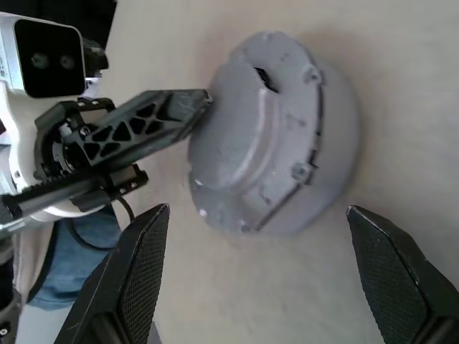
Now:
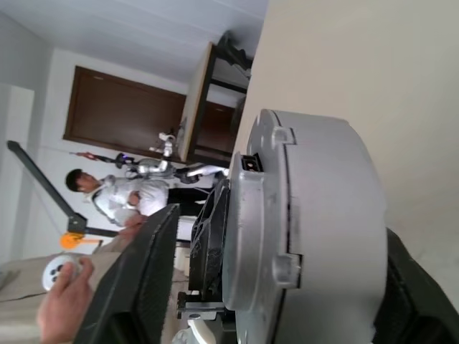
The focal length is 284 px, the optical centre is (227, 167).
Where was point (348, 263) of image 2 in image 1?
moved
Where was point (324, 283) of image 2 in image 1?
moved
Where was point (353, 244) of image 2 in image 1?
moved
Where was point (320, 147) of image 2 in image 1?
moved
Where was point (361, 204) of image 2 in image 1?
moved
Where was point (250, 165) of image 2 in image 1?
on the gripper
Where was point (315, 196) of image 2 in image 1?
moved
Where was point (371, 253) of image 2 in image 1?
moved
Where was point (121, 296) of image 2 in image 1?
on the gripper
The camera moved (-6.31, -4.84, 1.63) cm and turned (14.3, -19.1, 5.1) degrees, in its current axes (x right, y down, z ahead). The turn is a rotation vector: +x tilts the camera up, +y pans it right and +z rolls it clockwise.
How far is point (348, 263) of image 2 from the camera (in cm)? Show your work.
Match in image 1: it moved, so can't triangulate
Depth by eye ≈ 6.3 cm
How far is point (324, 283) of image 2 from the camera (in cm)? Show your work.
Match in image 1: it moved, so can't triangulate
Depth by eye ≈ 6.2 cm
